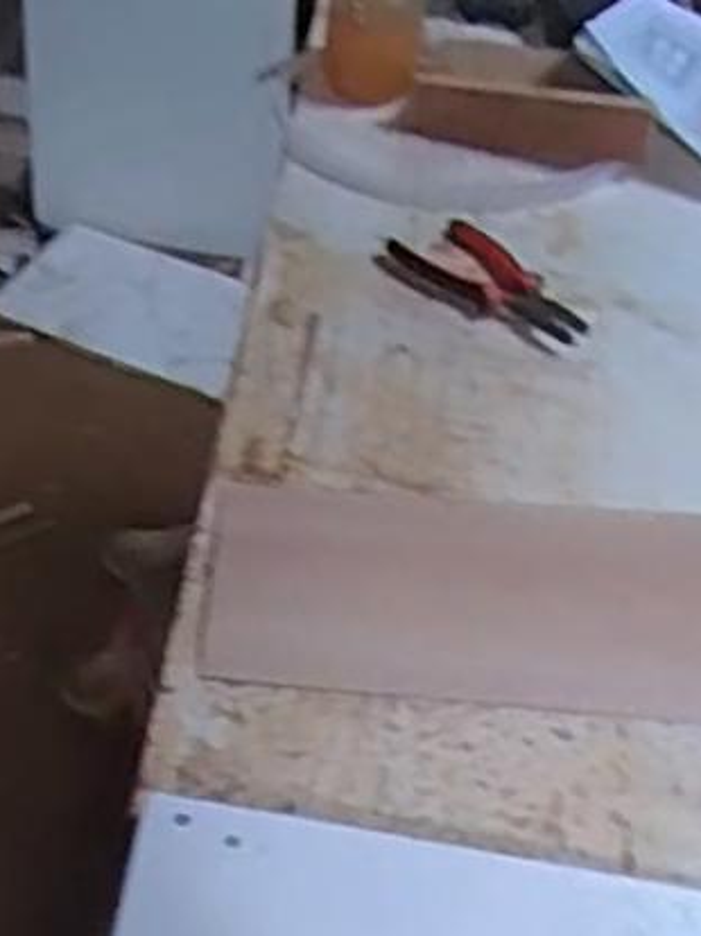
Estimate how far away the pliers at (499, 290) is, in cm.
102.1
